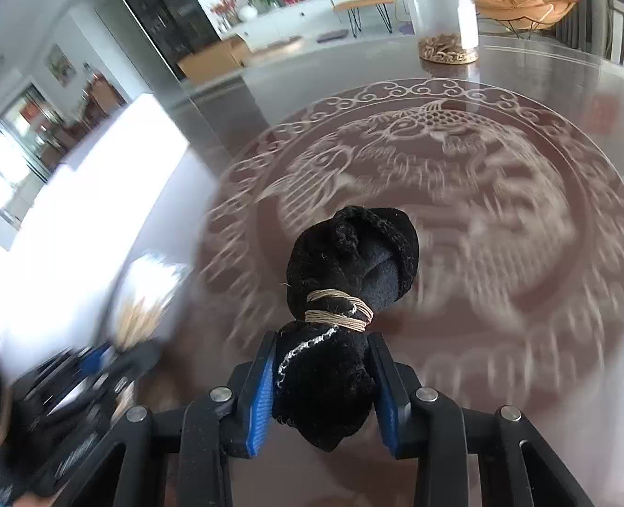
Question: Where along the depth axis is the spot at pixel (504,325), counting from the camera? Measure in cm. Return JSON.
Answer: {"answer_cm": 12.3}

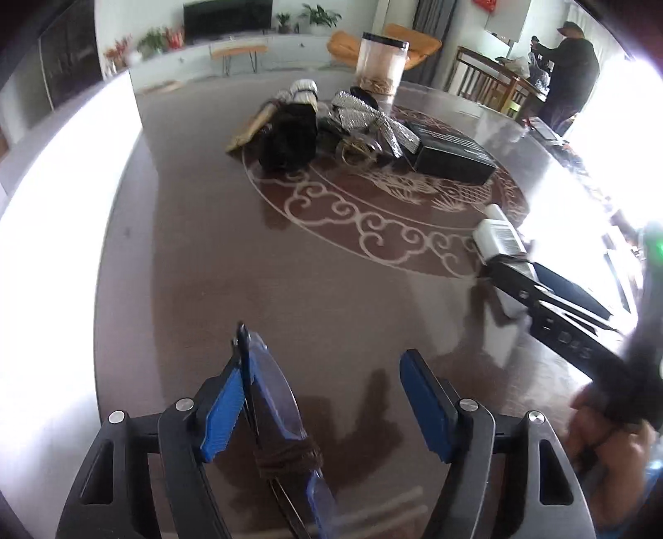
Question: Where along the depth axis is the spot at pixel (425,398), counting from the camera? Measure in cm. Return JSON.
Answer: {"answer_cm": 8.2}

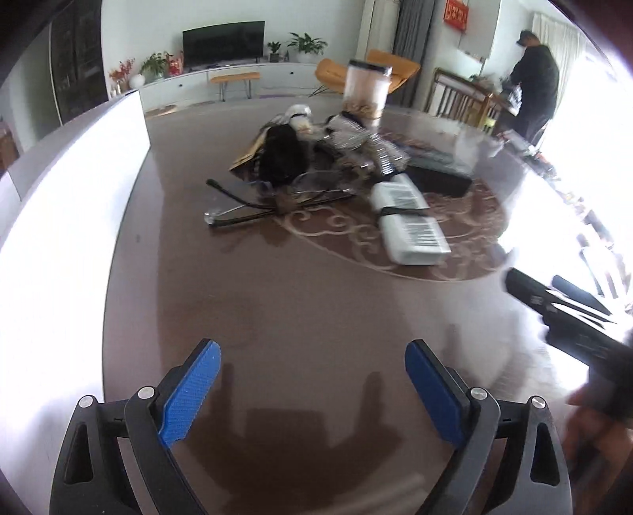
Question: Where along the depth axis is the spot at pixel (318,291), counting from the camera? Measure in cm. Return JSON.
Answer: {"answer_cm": 16.2}

